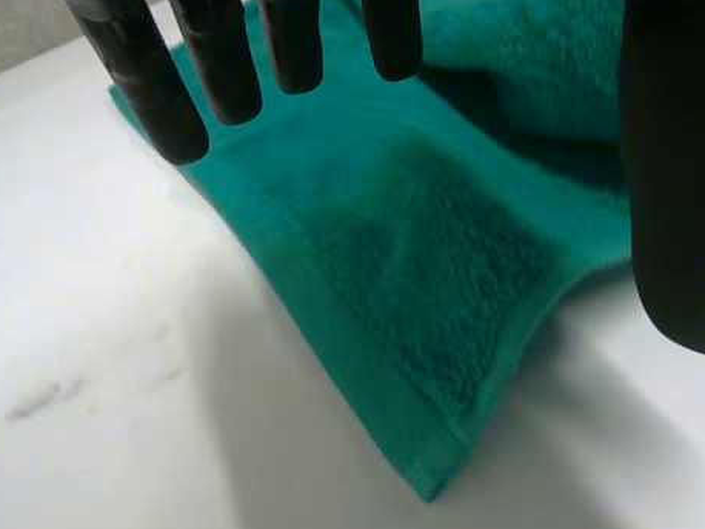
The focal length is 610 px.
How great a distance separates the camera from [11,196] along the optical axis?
0.419 meters

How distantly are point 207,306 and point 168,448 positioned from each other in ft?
0.245

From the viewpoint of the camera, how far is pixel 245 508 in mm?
236

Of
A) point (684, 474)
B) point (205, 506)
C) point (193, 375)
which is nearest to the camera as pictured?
point (684, 474)

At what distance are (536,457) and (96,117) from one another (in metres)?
0.408

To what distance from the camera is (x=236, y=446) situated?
255 mm

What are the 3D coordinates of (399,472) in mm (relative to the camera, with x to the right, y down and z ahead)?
(18, 80, 232)

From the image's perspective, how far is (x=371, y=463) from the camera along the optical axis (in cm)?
23.7

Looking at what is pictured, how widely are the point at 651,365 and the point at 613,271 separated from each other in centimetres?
5.1

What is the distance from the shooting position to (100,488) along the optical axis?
25.6cm

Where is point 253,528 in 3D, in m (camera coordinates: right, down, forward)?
(-0.037, 0.100, 0.231)

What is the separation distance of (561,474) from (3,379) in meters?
0.263

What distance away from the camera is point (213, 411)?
0.880 ft

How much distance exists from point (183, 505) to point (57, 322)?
0.135 m

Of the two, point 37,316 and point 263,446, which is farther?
point 37,316

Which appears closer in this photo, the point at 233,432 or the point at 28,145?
the point at 233,432

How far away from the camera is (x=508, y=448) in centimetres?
22.8

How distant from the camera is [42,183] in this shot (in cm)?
42.1

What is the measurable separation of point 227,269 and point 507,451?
172 millimetres

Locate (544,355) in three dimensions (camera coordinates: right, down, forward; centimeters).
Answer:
(8.2, 3.9, 25.1)

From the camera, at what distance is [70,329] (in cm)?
31.9

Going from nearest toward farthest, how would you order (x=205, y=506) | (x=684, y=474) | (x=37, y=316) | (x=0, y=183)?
(x=684, y=474), (x=205, y=506), (x=37, y=316), (x=0, y=183)

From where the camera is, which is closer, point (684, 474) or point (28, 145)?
point (684, 474)
